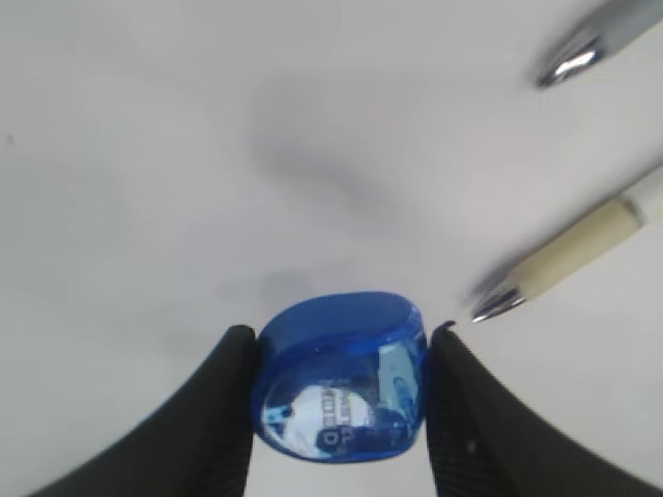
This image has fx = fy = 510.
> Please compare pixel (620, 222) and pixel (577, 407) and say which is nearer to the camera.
pixel (620, 222)
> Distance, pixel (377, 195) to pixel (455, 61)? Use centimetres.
4.4 cm
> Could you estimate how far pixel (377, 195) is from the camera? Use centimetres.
15.6 cm
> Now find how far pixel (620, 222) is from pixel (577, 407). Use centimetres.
7.7 cm
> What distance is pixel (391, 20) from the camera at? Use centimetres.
13.9 cm
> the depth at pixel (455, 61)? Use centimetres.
14.5 cm
